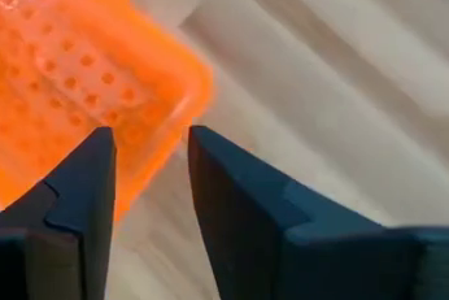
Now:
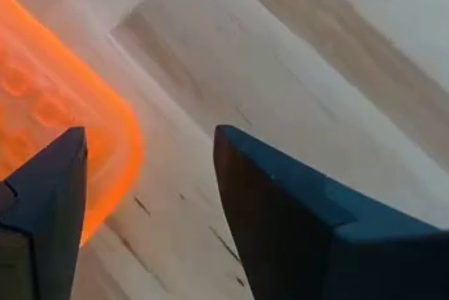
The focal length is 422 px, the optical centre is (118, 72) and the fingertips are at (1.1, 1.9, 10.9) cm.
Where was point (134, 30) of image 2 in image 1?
[193, 27]
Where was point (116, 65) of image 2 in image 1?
[184, 47]
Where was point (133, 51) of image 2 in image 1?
[194, 39]
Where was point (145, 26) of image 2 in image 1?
[200, 26]
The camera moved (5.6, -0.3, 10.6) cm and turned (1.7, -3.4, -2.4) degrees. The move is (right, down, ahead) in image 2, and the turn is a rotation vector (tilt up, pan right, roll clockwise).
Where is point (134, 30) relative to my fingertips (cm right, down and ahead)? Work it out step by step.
In image 1: (193, 27)
Lens distortion: small
With the camera's turn undone = (193, 27) rotated by (-1.7, 3.4, 2.4) degrees = (220, 43)
Shift in x = 220 − 134 = 86 px
Pixels from centre = 220 − 118 = 102 px
Depth = (focal length × move right − pixels from centre × move ahead) / shift = (422 × 5.6 − 102 × 10.6) / 86 = (2363.2 − 1081.2) / 86 = 1282 / 86 = 14.9 cm
Right of the camera = (x − centre x) × depth / focal length = (134 − 118) × 14.9 / 422 = 0.6 cm
Down from the camera = (y − centre y) × depth / focal length = (30 − 72) × 14.9 / 422 = -1.5 cm
From the fingertips = (right, down, depth) − fingertips = (0.6, -1.5, 14.9) − (1.1, 1.9, 10.9) = (-0.5, -3.4, 4.0) cm
Between the fingers? no
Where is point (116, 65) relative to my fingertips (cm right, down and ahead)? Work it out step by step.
In image 1: (184, 47)
Lens distortion: small
With the camera's turn undone = (184, 47) rotated by (-1.7, 3.4, 2.4) degrees = (211, 63)
Shift in x = 211 − 116 = 95 px
Pixels from centre = 211 − 118 = 93 px
Depth = (focal length × move right − pixels from centre × move ahead) / shift = (422 × 5.6 − 93 × 10.6) / 95 = (2363.2 − 985.8) / 95 = 1377.4 / 95 = 14.5 cm
Right of the camera = (x − centre x) × depth / focal length = (116 − 118) × 14.5 / 422 = -0.1 cm
Down from the camera = (y − centre y) × depth / focal length = (65 − 72) × 14.5 / 422 = -0.2 cm
From the fingertips = (right, down, depth) − fingertips = (-0.1, -0.2, 14.5) − (1.1, 1.9, 10.9) = (-1.2, -2.1, 3.6) cm
Between the fingers? no
